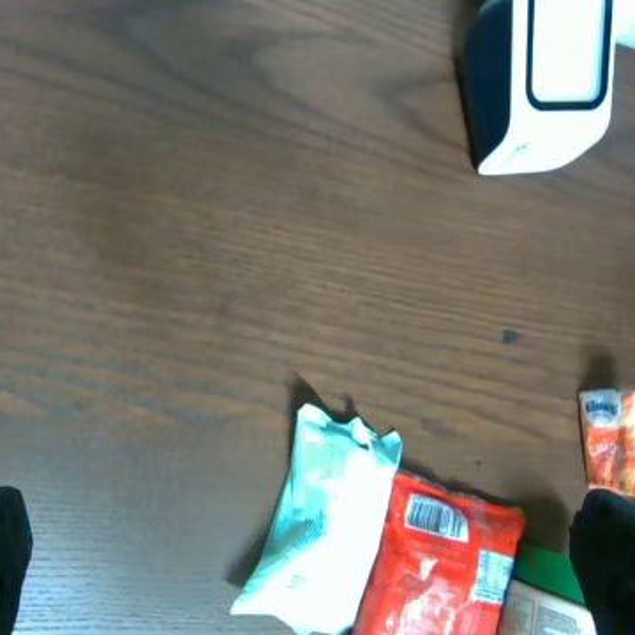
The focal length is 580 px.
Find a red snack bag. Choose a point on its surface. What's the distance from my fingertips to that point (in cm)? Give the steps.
Where the fingertips would meet: pixel (289, 520), depth ≈ 9.5 cm
Red snack bag: pixel (450, 537), depth ≈ 36.2 cm
Forward = object depth − fingertip depth = 36.2 − 9.5 = 26.7 cm
Right of the fingertips ≈ 10.0 cm
Down from the fingertips ≈ 10.5 cm
Total distance = √(forward² + right² + down²) = √(26.7² + 10.0² + 10.5²) = 30.4 cm
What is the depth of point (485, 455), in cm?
41.3
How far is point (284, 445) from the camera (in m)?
0.368
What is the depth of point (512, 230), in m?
0.446
